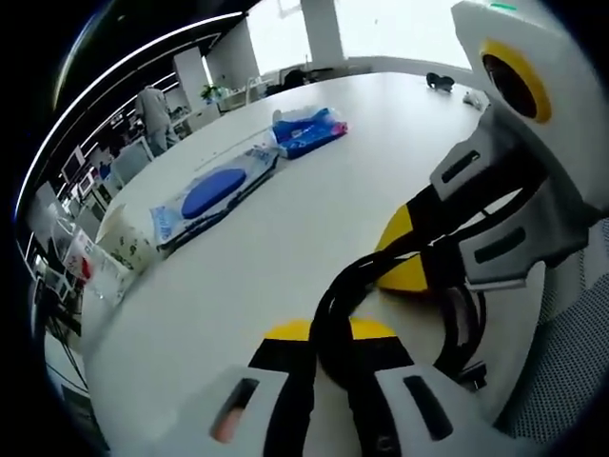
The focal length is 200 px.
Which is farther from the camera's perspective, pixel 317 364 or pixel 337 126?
pixel 337 126

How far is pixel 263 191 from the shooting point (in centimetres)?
24.5

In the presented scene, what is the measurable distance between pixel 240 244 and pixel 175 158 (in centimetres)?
56.7

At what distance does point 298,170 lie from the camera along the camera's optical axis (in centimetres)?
26.4

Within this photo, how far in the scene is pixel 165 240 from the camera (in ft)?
0.638

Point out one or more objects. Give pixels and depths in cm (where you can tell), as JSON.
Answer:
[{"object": "blue packet", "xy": [310, 128], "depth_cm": 32.5}, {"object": "black cable", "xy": [335, 285]}, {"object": "wipes pack", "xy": [214, 194], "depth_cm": 24.1}, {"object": "white table", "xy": [286, 218], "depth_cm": 20.5}, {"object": "chair", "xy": [571, 334]}]

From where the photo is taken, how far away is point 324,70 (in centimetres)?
197.7

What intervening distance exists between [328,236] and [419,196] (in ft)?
0.297

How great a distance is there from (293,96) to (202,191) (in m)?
0.695

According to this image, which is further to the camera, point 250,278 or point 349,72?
point 349,72

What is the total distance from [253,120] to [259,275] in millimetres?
561

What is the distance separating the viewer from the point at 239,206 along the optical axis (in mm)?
234

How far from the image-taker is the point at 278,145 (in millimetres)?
286

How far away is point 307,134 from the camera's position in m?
0.311

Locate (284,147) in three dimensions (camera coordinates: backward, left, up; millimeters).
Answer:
(-283, 60, 134)

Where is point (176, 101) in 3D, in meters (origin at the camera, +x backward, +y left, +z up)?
(-3.285, 3.854, 3.475)

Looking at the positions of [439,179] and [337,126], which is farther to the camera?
[337,126]

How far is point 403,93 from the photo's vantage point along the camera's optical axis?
0.559m
